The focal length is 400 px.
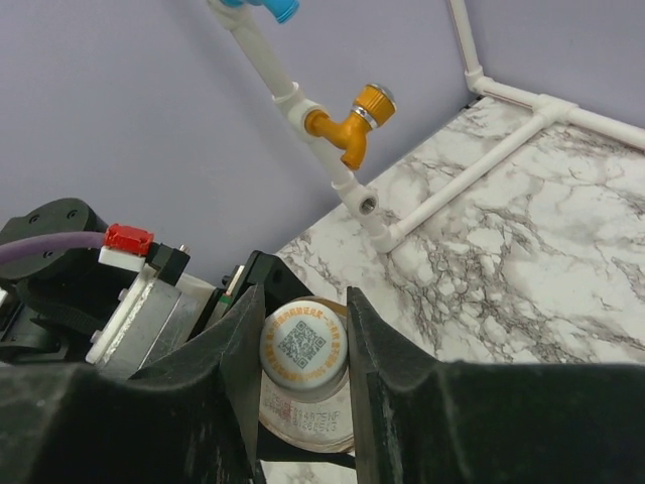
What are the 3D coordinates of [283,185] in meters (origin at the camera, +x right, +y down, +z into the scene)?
(-0.080, -0.113, 0.751)

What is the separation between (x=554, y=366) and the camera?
3.4 cm

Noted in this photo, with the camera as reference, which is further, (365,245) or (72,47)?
(365,245)

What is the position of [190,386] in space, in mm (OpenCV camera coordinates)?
(-23, 24, 67)

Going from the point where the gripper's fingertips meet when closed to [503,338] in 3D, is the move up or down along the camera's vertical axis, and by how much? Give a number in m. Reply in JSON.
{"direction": "down", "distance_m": 0.099}

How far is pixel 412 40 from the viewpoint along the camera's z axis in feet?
2.287

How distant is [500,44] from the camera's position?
69.0cm

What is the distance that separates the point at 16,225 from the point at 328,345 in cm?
21.1

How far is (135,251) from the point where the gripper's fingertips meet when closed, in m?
0.082

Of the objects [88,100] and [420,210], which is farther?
[420,210]

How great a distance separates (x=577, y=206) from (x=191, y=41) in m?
0.596

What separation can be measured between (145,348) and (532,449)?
15.7cm

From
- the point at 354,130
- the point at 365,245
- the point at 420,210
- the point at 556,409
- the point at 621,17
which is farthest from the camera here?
the point at 365,245

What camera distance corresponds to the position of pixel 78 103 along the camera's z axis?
1.768 feet

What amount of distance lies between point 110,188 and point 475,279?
0.574 meters

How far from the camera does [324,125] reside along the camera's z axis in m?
0.411

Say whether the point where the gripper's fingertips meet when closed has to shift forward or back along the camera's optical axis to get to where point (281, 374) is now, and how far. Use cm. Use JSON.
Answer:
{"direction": "back", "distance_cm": 2.9}

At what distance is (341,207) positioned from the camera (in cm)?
77.9

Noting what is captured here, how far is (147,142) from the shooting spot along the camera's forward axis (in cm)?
60.5

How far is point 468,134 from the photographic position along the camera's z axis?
29.06 inches

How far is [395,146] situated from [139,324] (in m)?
0.728

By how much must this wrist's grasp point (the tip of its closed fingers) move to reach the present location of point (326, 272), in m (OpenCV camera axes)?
(0.007, 0.030, 0.551)

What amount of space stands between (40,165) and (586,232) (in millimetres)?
769

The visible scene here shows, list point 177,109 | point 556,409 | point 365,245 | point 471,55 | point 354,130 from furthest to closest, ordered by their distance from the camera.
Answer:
point 471,55
point 365,245
point 177,109
point 354,130
point 556,409

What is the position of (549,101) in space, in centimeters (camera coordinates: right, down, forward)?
(37.4, -23.9, 65.1)

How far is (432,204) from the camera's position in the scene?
65.0 cm

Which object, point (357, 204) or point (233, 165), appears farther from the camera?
point (233, 165)
